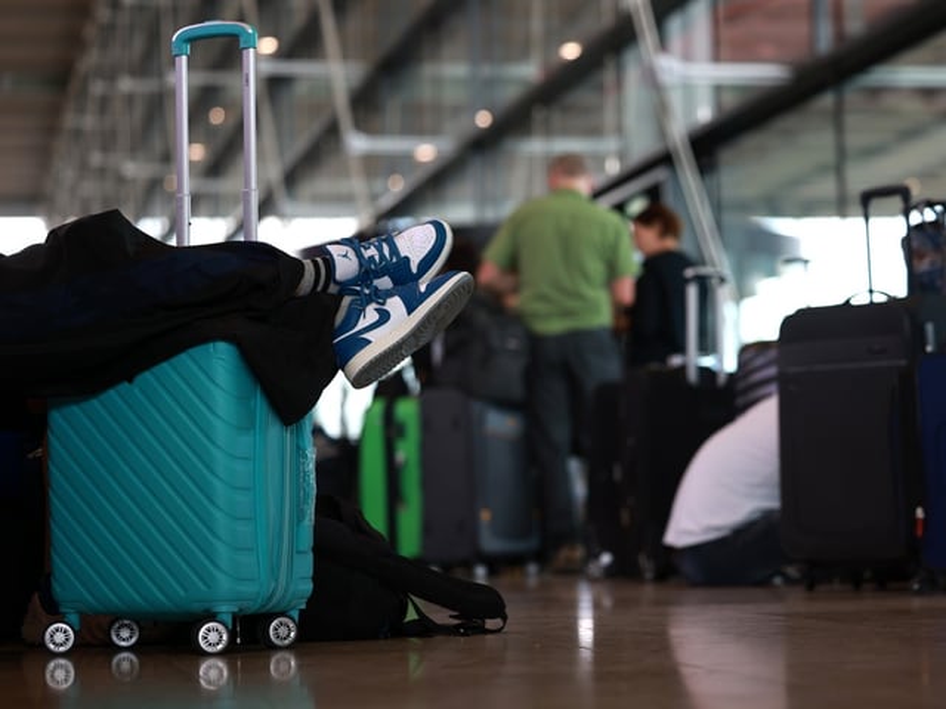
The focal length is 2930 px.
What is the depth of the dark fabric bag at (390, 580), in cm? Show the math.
Edge pixels: (299, 618), (508, 618)
Actual size ≈ 39.3 cm
Apparent size = 508 − 299 = 209 px
Depth = focal length × actual size / apparent size = 2930 × 39.3 / 209 = 551.0 cm
